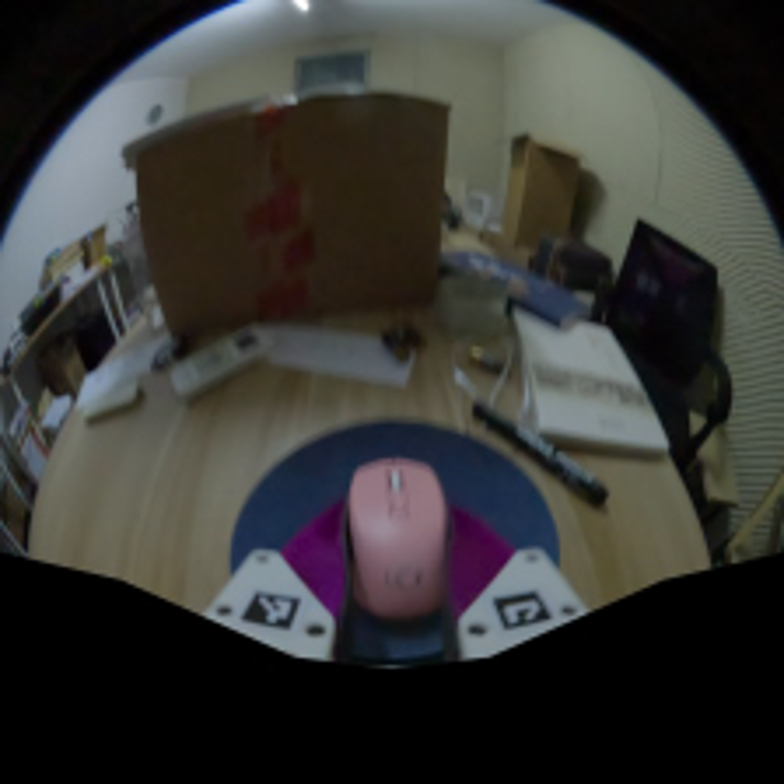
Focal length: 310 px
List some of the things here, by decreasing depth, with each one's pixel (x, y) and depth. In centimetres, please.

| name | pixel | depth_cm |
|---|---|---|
| cardboard box | [540, 176] | 139.8 |
| clear plastic container | [467, 306] | 36.0 |
| white paper sheet | [351, 355] | 34.5 |
| cardboard box | [316, 204] | 30.7 |
| white remote control | [218, 362] | 30.7 |
| white book | [579, 386] | 28.6 |
| dark blue round mat | [474, 477] | 22.3 |
| black marker pen | [565, 467] | 21.5 |

